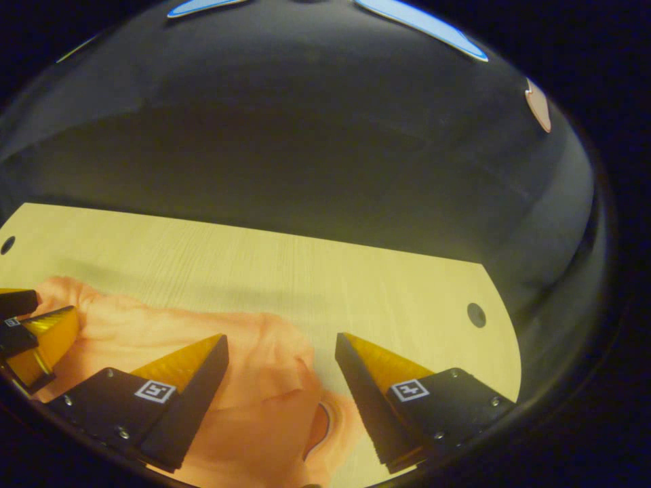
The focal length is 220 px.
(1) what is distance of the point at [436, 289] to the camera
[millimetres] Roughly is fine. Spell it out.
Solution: three hundred thirteen millimetres
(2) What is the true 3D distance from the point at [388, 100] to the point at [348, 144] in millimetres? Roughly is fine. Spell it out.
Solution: seventy-six millimetres
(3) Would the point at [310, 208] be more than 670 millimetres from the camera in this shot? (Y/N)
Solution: N
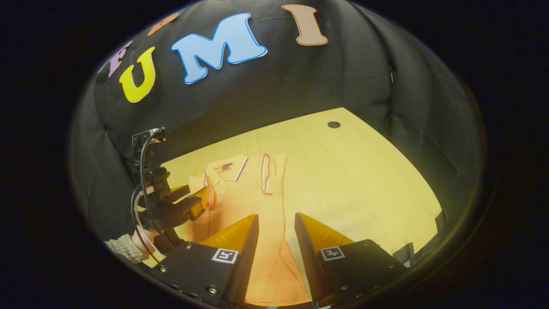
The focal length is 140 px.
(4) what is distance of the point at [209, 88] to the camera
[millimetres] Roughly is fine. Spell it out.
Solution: four hundred fifty-three millimetres
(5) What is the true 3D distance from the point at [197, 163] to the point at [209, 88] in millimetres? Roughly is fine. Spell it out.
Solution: three hundred eighty-one millimetres
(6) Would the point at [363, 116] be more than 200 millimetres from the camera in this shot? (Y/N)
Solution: Y
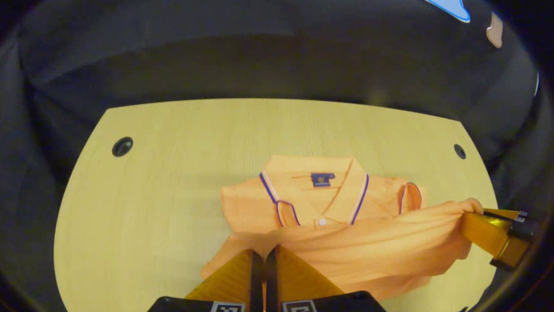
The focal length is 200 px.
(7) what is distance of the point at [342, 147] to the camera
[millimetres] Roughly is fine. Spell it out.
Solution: three hundred forty-five millimetres
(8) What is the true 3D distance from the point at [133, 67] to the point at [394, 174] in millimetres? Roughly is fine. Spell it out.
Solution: five hundred eighty-eight millimetres
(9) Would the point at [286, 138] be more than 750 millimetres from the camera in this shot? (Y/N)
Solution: N
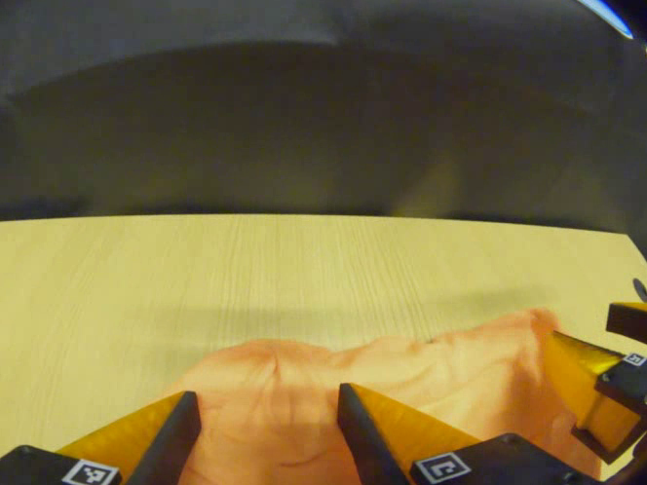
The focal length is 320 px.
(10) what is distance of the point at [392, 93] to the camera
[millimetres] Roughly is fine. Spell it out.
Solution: two hundred thirty millimetres
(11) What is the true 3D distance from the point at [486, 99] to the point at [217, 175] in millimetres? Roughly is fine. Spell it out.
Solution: two hundred seventy-one millimetres
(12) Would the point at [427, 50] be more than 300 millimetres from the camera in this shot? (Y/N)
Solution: N
